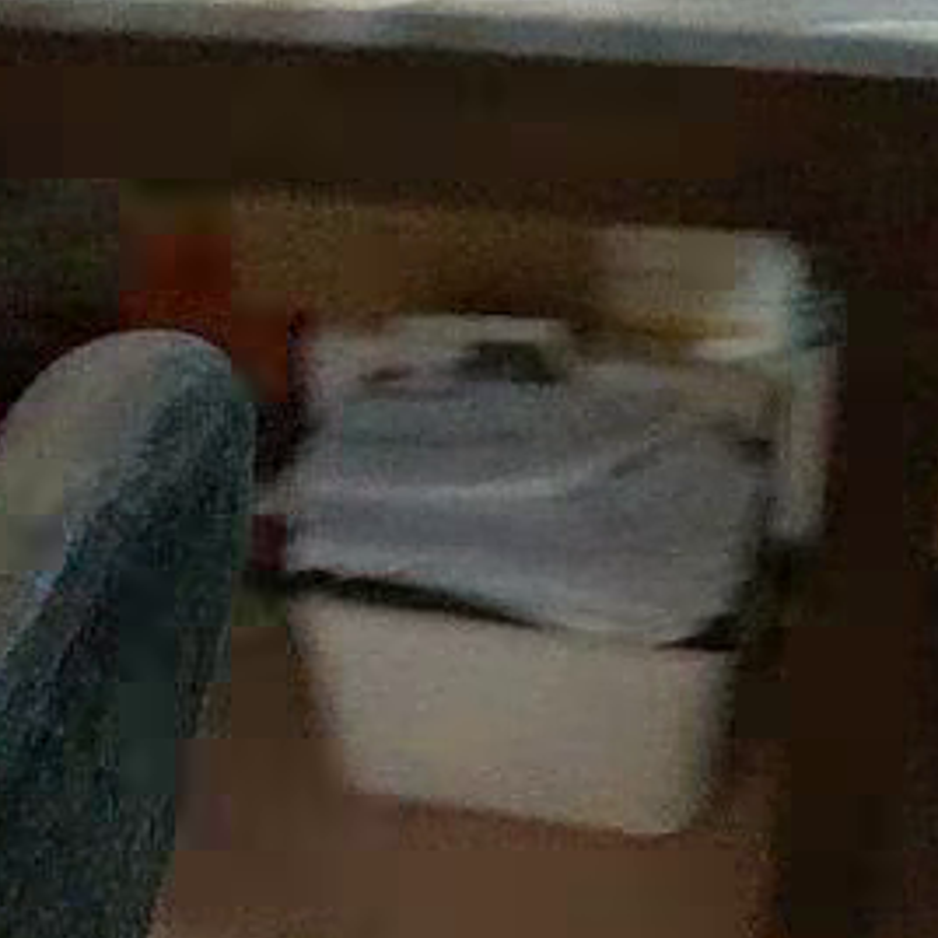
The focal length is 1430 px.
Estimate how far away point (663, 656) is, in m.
0.979
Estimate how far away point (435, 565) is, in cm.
99.8
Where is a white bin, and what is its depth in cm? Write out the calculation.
Position in the image: (572, 729)
Opposite edges: (315, 691), (721, 747)
Apparent size = sqrt((721 - 315)**2 + (747 - 691)**2) = 410 px
Physical size ~ 31.1 cm
Distance = focal length * physical size / apparent size = 1430 * 31.1 / 410 = 108.5 cm
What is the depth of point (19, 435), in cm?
8.3
